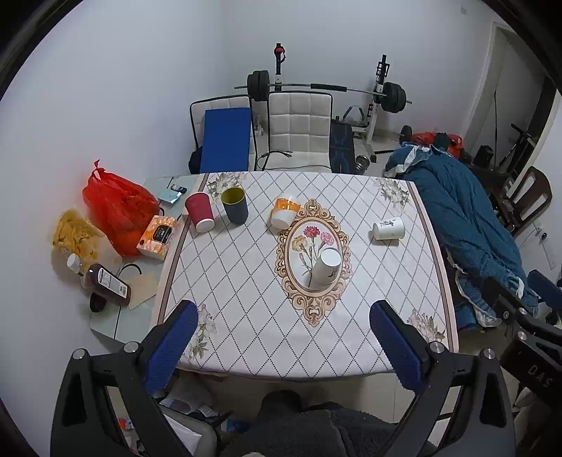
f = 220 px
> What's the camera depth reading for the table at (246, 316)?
20.4 inches.
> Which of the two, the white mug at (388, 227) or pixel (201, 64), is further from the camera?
Pixel (201, 64).
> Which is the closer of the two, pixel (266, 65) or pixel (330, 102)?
Pixel (330, 102).
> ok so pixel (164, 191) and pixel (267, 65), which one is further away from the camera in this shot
Pixel (267, 65).
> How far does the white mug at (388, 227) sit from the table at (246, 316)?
19.0 inches.
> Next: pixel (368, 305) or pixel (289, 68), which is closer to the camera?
Pixel (368, 305).
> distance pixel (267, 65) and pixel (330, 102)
48.6 inches.
